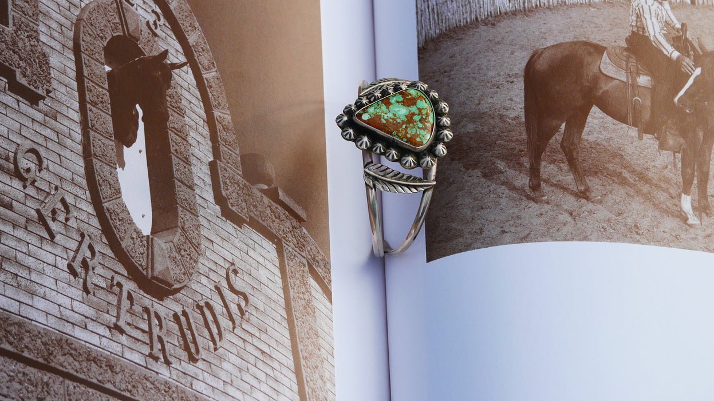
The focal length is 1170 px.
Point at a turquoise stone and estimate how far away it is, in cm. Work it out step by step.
Location: (401, 118)
Edges: (357, 112), (433, 123)
Size in the image = √((433 − 357)² + (123 − 112)²) = 77 px
Actual size ≈ 3.2 cm
Depth = focal length × actual size ÷ size in the image = 1170 × 3.2 ÷ 77 = 48.6 cm
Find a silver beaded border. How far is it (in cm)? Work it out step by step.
Location: (390, 142)
Edges: (342, 110), (449, 140)
Size in the image = √((449 − 342)² + (140 − 110)²) = 111 px
Actual size ≈ 4.7 cm
Depth = focal length × actual size ÷ size in the image = 1170 × 4.7 ÷ 111 = 49.5 cm
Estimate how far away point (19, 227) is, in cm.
48.6
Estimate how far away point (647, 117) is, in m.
0.51
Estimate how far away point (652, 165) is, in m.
0.50
